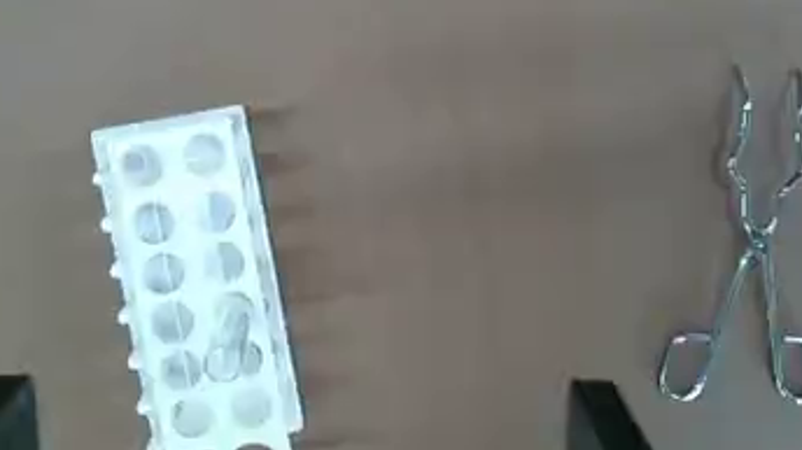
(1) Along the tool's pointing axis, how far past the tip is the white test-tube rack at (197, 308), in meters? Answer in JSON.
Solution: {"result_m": 0.33}
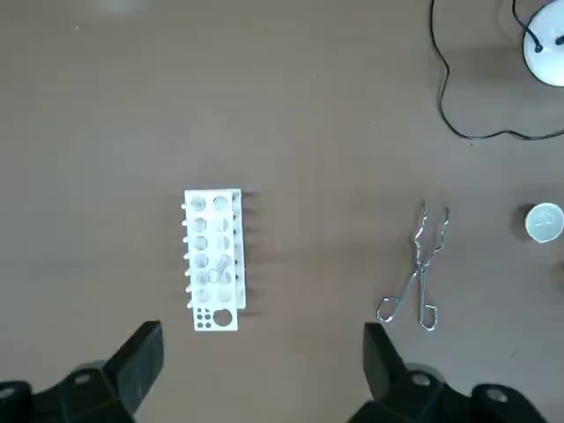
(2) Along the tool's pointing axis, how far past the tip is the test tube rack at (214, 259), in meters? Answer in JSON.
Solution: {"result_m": 0.37}
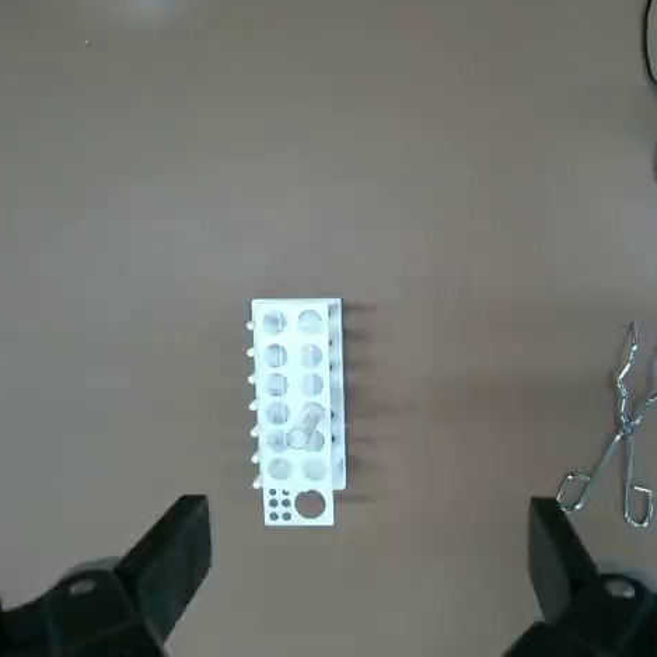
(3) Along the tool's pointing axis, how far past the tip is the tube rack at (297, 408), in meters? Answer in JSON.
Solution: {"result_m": 0.36}
